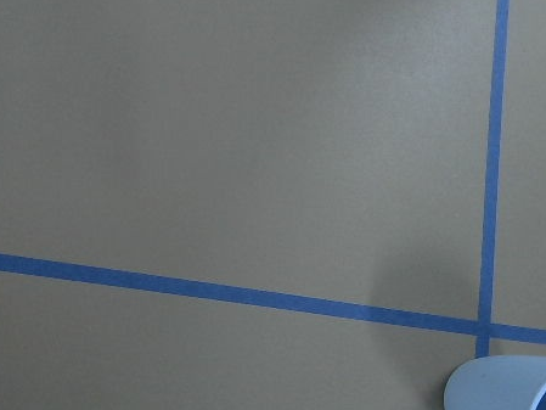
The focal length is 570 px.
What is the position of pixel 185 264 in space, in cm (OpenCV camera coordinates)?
(-5.6, 3.8, 36.3)

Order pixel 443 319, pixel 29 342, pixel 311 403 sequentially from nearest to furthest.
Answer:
pixel 29 342
pixel 311 403
pixel 443 319

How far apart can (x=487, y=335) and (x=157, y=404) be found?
227mm

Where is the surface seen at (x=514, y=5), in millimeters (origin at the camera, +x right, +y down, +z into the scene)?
(187, -154, 432)

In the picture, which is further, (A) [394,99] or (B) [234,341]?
(A) [394,99]

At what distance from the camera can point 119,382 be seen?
348mm

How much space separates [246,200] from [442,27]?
0.198 meters

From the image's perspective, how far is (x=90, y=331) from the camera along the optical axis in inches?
13.69

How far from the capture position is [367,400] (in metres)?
0.375

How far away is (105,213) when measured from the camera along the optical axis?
35.7cm

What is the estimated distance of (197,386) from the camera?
0.356 meters

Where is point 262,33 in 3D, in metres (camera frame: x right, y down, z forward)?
(-0.008, -0.119, 0.391)

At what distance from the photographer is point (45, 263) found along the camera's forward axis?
0.347 meters

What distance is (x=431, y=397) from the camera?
0.383 m

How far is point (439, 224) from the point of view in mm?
399

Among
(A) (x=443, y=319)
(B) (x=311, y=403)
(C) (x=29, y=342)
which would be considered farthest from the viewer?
(A) (x=443, y=319)

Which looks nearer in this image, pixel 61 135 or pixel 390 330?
pixel 61 135

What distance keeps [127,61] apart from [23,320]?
17.5 centimetres

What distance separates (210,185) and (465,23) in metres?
0.229

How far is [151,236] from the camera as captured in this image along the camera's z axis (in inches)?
14.21

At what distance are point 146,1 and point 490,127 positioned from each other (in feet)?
0.856

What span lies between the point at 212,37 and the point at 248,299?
0.179m
